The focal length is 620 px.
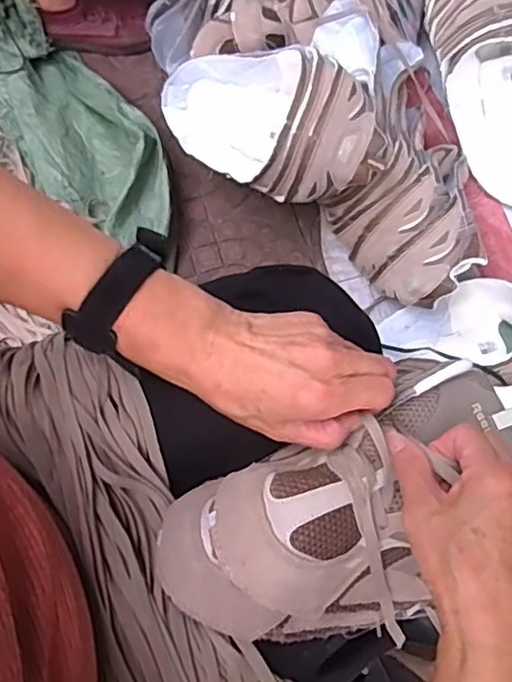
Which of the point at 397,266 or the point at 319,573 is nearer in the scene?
the point at 319,573

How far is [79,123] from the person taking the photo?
953 mm

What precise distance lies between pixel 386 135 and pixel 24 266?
513 millimetres

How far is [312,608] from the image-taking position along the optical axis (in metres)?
0.374

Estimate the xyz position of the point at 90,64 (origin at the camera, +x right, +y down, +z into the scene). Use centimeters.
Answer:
(-26.8, -45.8, 102.2)

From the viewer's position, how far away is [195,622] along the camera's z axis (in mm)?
386

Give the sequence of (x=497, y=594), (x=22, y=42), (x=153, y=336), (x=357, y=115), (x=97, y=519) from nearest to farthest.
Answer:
(x=497, y=594) → (x=153, y=336) → (x=97, y=519) → (x=357, y=115) → (x=22, y=42)

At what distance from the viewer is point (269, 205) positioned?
915mm

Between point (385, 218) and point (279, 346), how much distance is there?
431 millimetres

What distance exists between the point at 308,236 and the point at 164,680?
646 mm

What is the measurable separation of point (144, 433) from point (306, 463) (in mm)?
114

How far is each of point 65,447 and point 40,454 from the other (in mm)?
16

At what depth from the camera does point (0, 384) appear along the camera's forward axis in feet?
1.442

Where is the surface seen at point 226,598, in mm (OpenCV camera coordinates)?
(-15, 152, 378)

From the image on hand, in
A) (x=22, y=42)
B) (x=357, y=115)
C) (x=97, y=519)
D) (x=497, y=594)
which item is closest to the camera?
(x=497, y=594)

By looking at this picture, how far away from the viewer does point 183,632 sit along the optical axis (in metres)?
0.385

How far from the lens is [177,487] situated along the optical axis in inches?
17.09

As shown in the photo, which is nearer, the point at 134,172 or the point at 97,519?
the point at 97,519

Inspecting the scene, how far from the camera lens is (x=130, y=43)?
1.000 m

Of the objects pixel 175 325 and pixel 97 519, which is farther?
pixel 97 519

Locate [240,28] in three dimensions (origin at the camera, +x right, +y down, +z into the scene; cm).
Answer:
(-1.7, -40.2, 77.5)

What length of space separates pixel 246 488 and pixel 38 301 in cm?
16.2

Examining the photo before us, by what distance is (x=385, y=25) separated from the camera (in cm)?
85.1
